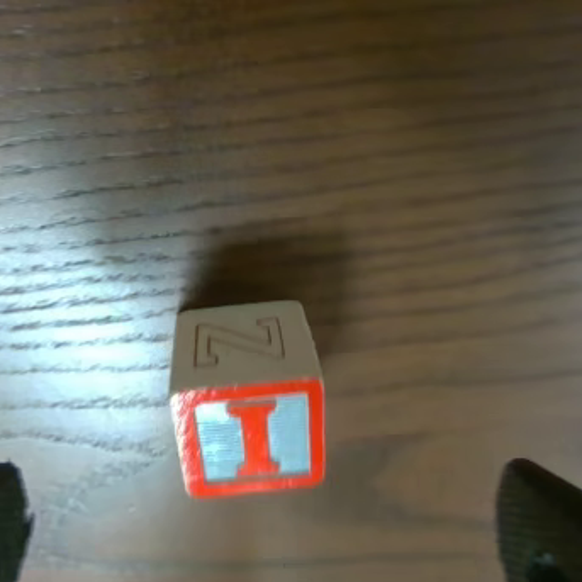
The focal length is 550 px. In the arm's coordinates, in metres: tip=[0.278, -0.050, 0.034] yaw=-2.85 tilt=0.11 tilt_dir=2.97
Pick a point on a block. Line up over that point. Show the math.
Block: pixel (248, 401)
Where the gripper would land: (242, 434)
Gap right in the picture ≈ 0.001 m
Gap up in the picture ≈ 0.009 m
Picture right, in the arm's axes = (cos(yaw), sin(yaw)) = (cos(-2.85), sin(-2.85)) = (-0.958, -0.287)
Picture up, in the arm's axes = (-sin(yaw), cos(yaw)) = (0.287, -0.958)
Move = gap right × picture right + gap up × picture up = 0.001 × (-0.958, -0.287) + 0.009 × (0.287, -0.958) = (0.002, -0.009) m
Goal = tip + move = (0.278, -0.050) + (0.002, -0.009) = (0.280, -0.059) m
Length of the move = √(0.002² + (-0.009)²) = 0.009 m
Already lined up (within 0.02 m)? 0.009 < 0.02, so yes
